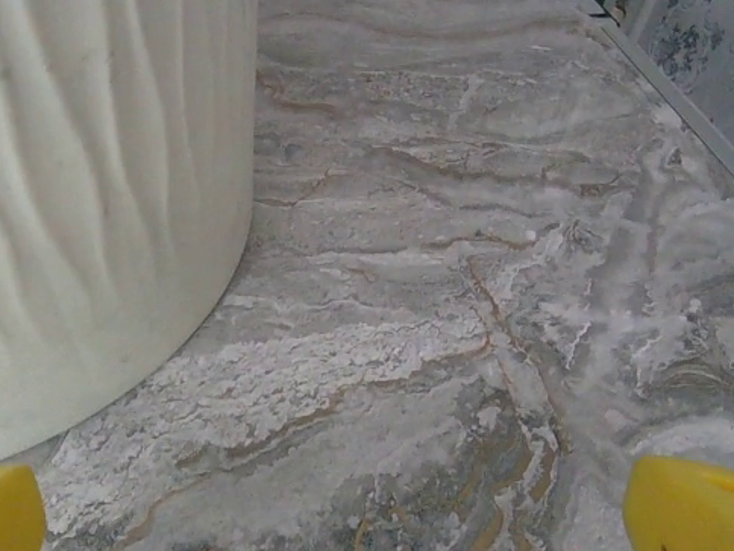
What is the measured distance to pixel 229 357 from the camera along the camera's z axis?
0.191 meters

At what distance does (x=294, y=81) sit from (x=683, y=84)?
0.899ft

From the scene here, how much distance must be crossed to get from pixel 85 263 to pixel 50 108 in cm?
4.2

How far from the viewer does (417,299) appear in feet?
0.703

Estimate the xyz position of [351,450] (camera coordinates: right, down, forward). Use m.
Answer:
(-0.005, 0.051, 0.175)

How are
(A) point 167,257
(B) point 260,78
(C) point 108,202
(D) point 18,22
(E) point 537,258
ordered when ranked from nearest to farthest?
(D) point 18,22 → (C) point 108,202 → (A) point 167,257 → (E) point 537,258 → (B) point 260,78

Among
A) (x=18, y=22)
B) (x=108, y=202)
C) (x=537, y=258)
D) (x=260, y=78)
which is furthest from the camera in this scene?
(x=260, y=78)

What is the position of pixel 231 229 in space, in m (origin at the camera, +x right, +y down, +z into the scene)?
(-0.044, -0.015, 0.191)

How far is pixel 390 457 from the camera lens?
174 millimetres

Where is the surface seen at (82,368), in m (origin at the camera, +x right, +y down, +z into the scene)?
(-0.077, 0.025, 0.155)

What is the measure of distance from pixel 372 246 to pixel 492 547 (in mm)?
112

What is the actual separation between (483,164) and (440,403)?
124mm

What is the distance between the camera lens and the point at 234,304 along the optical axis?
20.4cm

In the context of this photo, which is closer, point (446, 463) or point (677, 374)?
point (446, 463)

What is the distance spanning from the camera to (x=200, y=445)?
170mm

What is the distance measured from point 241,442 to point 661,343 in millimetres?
147

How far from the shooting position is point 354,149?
26.7 cm

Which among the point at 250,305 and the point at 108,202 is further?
the point at 250,305

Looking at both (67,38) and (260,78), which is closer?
(67,38)

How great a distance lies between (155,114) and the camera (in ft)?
0.400

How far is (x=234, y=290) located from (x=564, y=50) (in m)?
0.249

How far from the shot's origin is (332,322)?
0.204 meters

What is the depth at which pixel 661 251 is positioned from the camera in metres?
0.242
